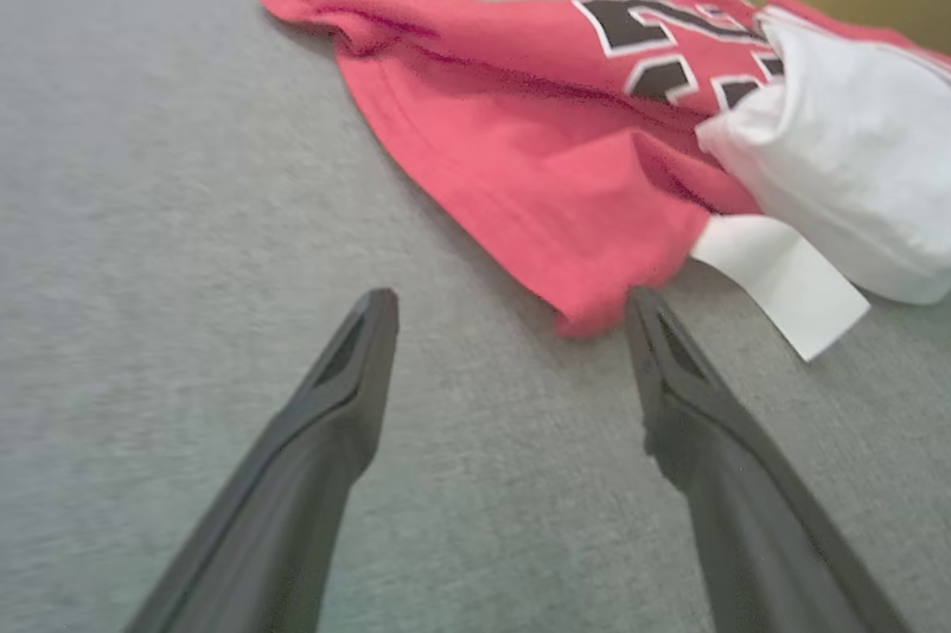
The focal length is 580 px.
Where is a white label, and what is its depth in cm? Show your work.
Location: (779, 281)
Edge pixels: (713, 216), (843, 334)
Size in the image = √((843 - 713)² + (334 - 216)²) = 176 px
Actual size ≈ 5.2 cm
Distance = focal length · actual size / size in the image = 580 · 5.2 / 176 = 17.1 cm
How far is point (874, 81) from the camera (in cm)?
20.4
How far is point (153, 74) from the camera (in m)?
0.227
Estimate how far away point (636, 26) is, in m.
0.225
